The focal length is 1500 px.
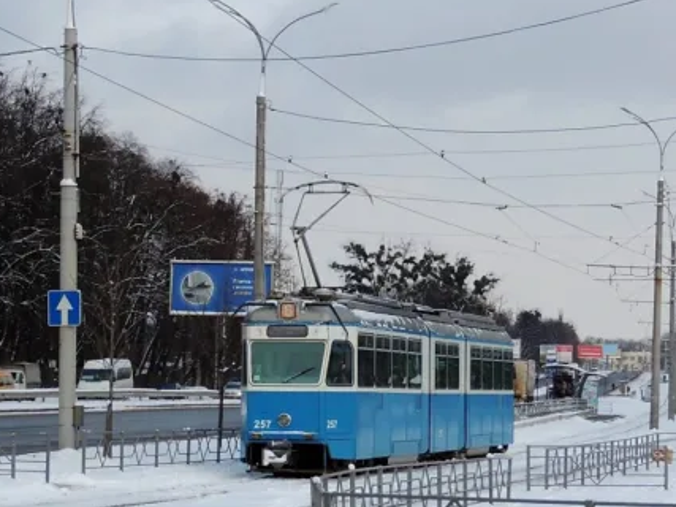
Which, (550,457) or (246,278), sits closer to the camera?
(550,457)

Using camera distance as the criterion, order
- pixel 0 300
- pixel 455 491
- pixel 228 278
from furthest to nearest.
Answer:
1. pixel 0 300
2. pixel 228 278
3. pixel 455 491

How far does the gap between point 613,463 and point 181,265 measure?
68.1 feet

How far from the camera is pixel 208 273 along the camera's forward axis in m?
47.5

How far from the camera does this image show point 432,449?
3003cm

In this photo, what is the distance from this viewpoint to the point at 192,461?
29724 mm

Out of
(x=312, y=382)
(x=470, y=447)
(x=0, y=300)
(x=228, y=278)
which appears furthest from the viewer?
(x=0, y=300)

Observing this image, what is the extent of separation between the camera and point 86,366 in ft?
234

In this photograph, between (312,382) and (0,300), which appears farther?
(0,300)

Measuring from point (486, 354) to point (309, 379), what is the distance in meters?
9.76

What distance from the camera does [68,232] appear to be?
25419 mm

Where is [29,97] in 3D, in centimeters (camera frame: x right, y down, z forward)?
(-1471, -743, 7102)

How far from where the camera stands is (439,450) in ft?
100

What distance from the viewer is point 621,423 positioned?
66.2 meters

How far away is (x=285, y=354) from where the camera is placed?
25957mm

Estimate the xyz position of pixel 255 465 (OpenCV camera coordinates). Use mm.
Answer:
(-1462, 3754, 26614)

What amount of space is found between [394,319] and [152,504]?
8.80 m

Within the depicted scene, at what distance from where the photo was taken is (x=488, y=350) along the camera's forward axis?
3483cm

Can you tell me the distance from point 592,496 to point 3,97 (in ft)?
165

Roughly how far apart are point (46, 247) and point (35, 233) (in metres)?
1.39

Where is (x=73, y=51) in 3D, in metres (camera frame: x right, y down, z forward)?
(-4.51, -3.44, 25.45)

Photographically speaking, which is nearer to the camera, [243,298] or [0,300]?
[243,298]

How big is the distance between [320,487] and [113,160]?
63571 mm
